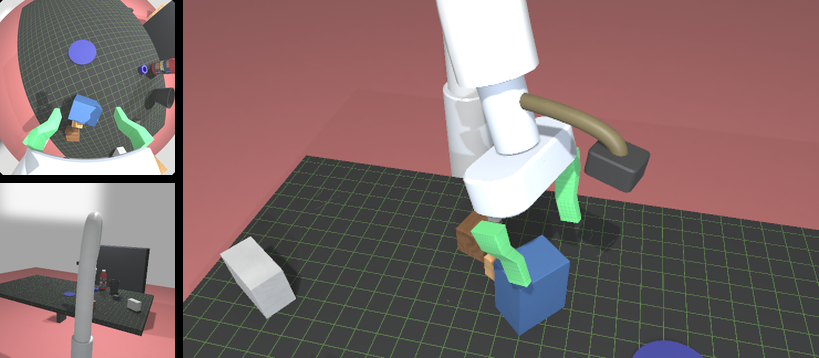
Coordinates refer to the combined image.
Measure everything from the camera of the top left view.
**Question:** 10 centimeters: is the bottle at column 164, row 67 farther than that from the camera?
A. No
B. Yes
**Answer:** B

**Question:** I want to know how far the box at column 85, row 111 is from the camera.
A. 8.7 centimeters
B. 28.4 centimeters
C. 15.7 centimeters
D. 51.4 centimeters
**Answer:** C

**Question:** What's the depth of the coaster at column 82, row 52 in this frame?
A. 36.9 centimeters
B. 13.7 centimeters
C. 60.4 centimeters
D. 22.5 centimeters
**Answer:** D

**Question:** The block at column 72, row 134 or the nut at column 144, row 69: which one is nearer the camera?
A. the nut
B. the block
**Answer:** B

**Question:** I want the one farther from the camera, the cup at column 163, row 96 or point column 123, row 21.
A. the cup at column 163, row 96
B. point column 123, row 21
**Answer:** B

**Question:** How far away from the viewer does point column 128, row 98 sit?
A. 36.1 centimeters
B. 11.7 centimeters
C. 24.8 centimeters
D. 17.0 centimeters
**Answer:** C

